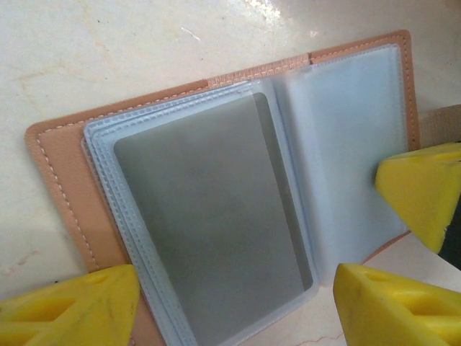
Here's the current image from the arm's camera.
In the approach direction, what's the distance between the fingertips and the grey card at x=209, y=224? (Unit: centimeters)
Approx. 1.4 cm.
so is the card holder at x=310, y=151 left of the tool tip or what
No.
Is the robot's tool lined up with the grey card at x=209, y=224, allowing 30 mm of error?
Yes.
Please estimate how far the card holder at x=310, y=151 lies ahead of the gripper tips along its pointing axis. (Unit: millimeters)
Approx. 35 mm.
